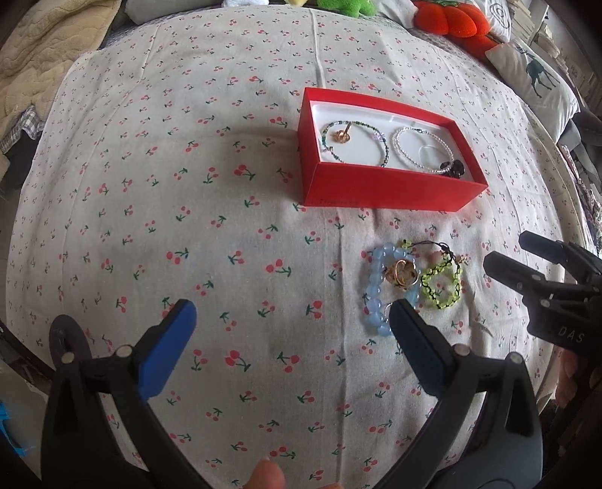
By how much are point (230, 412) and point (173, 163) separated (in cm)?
21.6

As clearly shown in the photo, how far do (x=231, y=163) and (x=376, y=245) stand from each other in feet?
0.47

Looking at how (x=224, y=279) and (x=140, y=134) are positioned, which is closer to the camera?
(x=224, y=279)

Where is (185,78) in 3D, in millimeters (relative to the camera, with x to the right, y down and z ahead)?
(-143, -214, 236)

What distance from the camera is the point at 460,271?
7.15 inches

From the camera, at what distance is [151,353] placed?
62mm

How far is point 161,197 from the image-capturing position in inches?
7.06

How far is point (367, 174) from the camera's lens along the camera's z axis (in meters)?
0.15

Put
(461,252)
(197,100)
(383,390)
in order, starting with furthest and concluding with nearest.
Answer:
(197,100) > (461,252) > (383,390)

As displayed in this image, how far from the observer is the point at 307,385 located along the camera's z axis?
138mm

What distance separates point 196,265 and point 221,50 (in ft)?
1.08

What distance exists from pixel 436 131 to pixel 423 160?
5.4cm

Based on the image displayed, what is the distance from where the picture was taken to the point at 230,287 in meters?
0.16

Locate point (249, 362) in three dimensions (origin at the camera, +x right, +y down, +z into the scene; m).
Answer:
(-0.029, 0.087, 0.143)

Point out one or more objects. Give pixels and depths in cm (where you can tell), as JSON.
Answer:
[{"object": "red box", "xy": [376, 187], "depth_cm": 16.6}, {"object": "deer-print pillow", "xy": [534, 78]}, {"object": "blue bead bracelet", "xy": [376, 296]}, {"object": "green bracelet", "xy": [442, 285]}]

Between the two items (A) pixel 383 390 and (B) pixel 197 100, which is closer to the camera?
(A) pixel 383 390

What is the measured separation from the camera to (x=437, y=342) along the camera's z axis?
66 mm

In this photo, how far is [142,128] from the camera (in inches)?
8.23
